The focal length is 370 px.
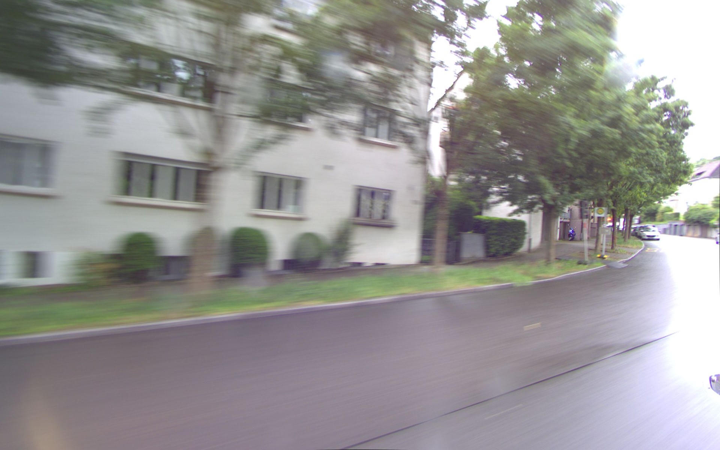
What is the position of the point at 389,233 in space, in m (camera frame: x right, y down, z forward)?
(1.03, 0.20, 14.17)

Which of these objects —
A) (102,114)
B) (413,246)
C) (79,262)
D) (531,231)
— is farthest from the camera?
(531,231)

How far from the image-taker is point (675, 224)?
2828 inches

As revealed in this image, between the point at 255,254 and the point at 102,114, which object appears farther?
the point at 255,254

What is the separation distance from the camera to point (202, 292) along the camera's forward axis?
7287mm

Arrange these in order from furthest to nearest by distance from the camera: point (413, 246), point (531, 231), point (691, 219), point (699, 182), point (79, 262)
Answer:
point (699, 182) > point (691, 219) > point (531, 231) > point (413, 246) > point (79, 262)

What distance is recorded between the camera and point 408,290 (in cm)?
886

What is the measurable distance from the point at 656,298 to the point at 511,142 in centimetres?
548

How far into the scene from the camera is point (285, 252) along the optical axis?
12.3m

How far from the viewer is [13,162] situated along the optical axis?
9.98 metres

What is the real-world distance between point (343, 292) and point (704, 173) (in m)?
97.2

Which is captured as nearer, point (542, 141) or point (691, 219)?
point (542, 141)

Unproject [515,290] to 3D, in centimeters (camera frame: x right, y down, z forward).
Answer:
(391, 155, 946)

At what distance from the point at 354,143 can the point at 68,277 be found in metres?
9.24

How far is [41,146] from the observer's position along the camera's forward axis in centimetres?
952

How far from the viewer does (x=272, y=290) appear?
323 inches

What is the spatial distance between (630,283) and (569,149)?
438 centimetres

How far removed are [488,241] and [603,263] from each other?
4.94 metres

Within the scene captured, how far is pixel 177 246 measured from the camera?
10.8 m

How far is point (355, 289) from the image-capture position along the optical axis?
8393 mm

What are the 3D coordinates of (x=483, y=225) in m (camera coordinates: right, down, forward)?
(5.85, -0.09, 17.86)

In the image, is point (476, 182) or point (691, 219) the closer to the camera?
point (476, 182)

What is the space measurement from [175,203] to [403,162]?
8094 millimetres
